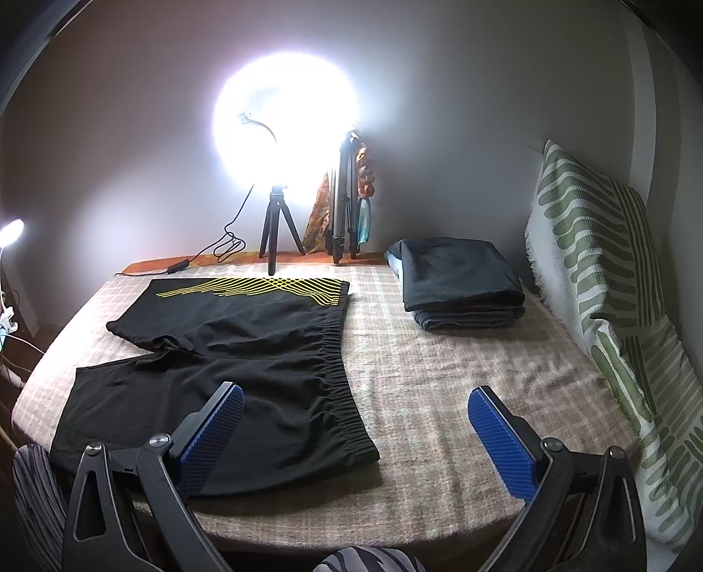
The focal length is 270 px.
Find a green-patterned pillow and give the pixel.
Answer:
[606, 282]

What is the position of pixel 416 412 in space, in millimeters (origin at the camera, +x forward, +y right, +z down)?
(295, 74, 125)

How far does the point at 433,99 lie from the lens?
465 mm

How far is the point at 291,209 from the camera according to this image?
0.589m

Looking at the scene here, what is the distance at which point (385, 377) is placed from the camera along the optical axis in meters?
0.340

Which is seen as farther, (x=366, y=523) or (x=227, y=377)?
(x=227, y=377)

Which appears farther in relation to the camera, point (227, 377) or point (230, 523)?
point (227, 377)

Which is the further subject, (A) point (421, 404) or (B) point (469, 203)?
(B) point (469, 203)

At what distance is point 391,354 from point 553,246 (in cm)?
49.2

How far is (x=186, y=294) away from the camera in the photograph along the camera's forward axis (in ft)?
1.516

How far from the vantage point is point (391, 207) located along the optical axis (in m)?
0.617

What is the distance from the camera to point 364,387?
0.323m

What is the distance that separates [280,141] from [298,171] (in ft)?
0.311

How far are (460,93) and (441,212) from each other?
1.034 feet

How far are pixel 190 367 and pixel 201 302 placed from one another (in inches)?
6.28

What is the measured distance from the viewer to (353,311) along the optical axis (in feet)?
1.497

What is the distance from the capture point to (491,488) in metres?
0.207

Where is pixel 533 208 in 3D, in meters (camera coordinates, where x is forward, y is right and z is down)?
(0.567, 0.472, -0.253)
